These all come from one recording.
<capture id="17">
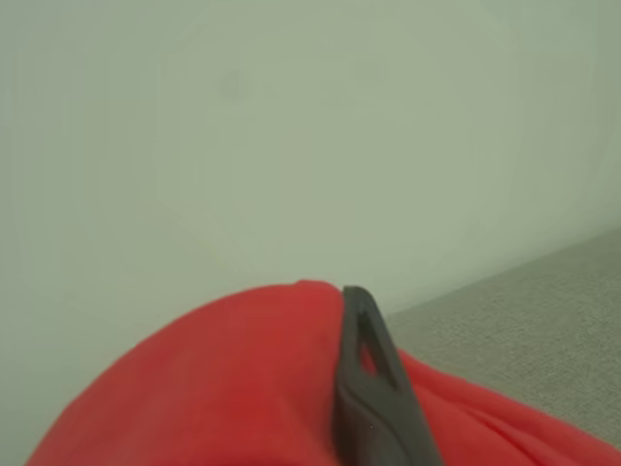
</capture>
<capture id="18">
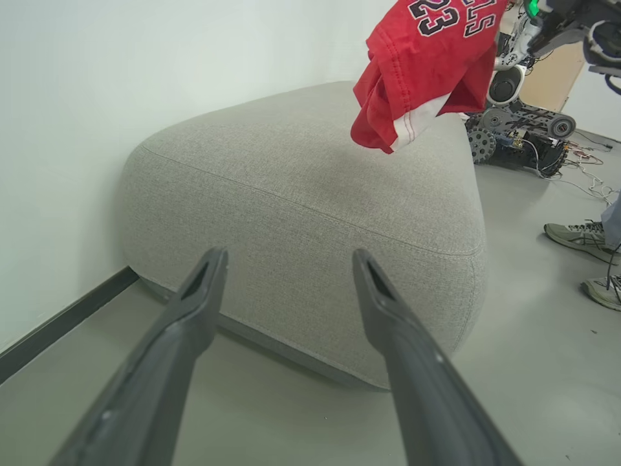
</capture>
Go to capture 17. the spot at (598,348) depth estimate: 296 millimeters
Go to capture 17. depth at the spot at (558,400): 260 millimeters
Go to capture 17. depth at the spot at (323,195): 394 millimeters
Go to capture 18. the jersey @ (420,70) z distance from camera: 265 millimeters
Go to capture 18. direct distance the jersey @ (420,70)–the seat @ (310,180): 181 millimeters
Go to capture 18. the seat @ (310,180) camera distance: 407 millimeters
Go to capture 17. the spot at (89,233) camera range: 349 millimeters
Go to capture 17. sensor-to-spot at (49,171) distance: 330 millimeters
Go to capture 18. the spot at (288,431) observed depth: 459 millimeters
